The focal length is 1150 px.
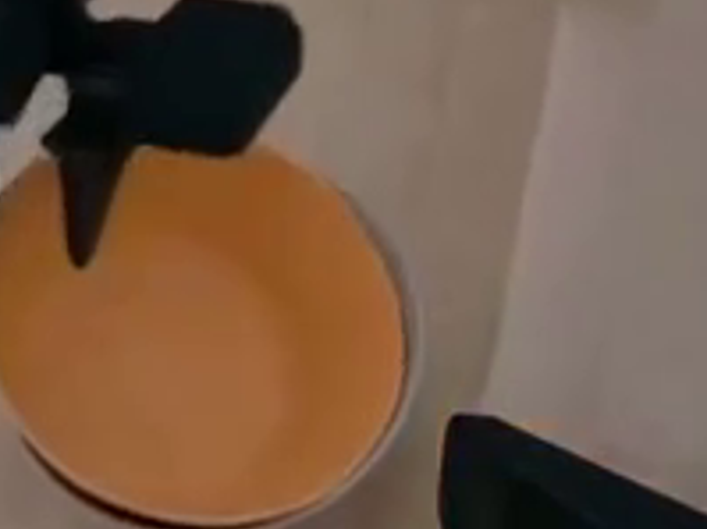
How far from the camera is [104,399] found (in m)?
0.448

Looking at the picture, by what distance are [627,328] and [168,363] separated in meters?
0.196

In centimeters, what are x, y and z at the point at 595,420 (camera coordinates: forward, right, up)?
(50.6, 9.5, -6.4)

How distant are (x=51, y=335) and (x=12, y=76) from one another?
0.481ft

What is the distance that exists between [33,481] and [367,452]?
16.2 centimetres

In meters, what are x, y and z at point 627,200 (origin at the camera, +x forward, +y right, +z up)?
(0.557, 0.117, 0.028)

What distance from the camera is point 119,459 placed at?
436mm

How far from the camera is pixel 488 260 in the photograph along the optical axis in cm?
54.5

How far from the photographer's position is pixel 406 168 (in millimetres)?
571

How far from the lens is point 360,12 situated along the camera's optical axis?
62.2 cm

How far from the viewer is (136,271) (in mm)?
474

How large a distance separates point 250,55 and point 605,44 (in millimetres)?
297

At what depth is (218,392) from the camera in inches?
18.31

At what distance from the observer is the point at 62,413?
435 millimetres

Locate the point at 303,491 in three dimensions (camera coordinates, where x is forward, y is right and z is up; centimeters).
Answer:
(42.4, -1.9, -8.3)

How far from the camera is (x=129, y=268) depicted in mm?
473

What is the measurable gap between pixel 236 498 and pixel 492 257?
0.580ft
